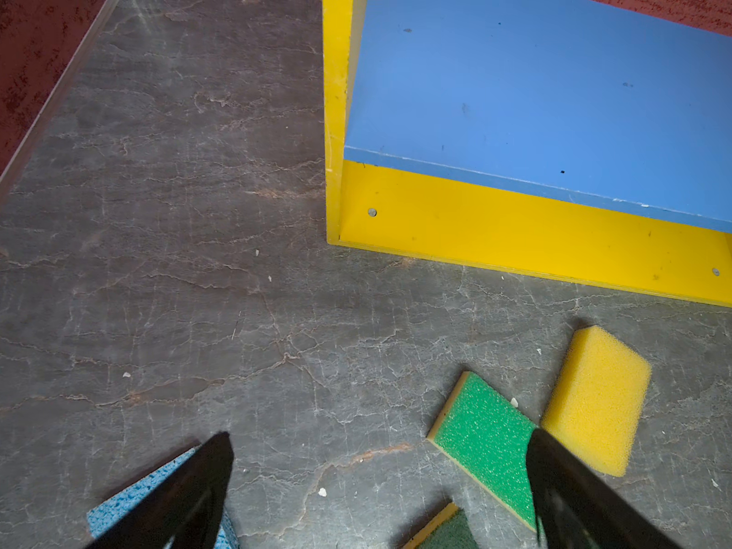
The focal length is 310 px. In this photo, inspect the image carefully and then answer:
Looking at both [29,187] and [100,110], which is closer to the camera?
[29,187]

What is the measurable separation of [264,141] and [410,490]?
361mm

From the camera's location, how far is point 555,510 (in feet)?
0.264

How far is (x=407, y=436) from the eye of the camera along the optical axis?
27.7 centimetres

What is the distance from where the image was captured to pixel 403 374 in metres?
0.293

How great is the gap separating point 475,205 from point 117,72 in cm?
43.1

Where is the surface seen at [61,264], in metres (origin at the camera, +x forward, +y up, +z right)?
(0.293, 0.009, -0.275)

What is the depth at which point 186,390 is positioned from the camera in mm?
272

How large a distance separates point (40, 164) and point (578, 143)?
486mm

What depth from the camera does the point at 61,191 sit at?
0.313 metres

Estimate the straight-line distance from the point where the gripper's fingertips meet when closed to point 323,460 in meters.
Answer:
0.200

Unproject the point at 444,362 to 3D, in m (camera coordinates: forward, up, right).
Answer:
(0.301, -0.081, 0.078)

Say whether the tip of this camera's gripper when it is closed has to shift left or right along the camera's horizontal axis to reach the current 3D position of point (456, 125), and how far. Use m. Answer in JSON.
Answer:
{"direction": "right", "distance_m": 0.058}

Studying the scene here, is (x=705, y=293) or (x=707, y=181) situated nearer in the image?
(x=707, y=181)

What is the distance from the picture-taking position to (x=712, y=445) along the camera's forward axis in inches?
11.99

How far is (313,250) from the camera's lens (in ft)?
1.055

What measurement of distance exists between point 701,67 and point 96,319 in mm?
573

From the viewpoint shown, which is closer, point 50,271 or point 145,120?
point 50,271

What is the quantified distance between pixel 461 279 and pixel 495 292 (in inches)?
1.58

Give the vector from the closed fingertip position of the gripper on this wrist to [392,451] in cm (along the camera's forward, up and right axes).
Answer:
(17.7, -9.6, 1.9)

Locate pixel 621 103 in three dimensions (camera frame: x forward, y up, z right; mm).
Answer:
(234, 127, 202)

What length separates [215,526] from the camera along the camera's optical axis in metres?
0.087

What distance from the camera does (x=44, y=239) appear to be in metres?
0.298

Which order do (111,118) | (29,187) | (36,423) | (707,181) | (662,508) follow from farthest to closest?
(111,118) > (29,187) > (662,508) > (36,423) > (707,181)

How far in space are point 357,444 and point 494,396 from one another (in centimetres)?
12.9

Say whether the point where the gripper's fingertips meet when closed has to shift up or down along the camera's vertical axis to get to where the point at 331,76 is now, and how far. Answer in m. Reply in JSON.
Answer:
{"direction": "up", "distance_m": 0.139}

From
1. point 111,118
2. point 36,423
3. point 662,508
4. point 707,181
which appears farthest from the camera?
point 111,118
